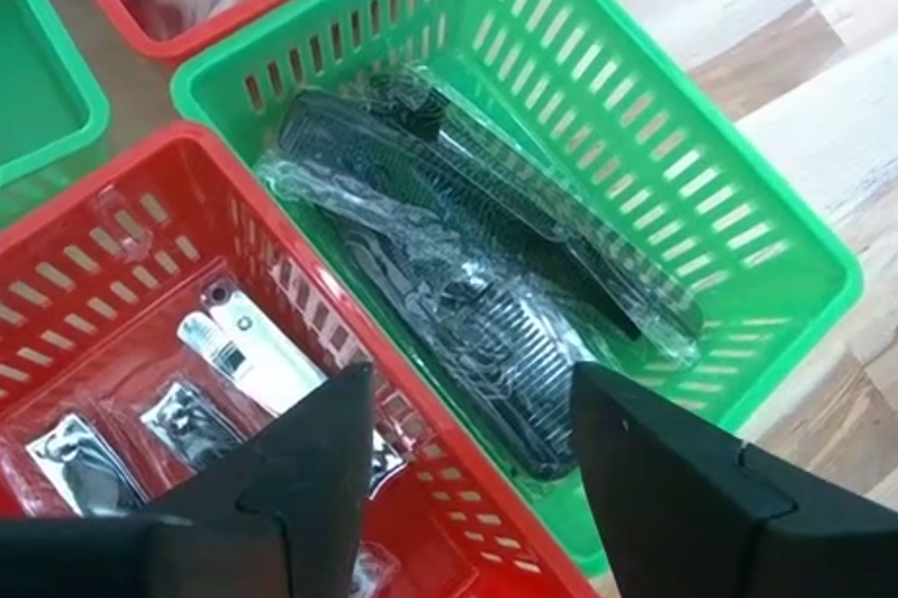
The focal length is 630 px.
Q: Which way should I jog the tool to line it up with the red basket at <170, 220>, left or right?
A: Left.
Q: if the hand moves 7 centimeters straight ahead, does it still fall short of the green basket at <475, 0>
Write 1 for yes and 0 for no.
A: 1
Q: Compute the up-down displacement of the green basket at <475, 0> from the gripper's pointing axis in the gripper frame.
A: 7.0 centimeters up.
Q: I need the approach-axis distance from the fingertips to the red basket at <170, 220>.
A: Approximately 6.4 centimeters.
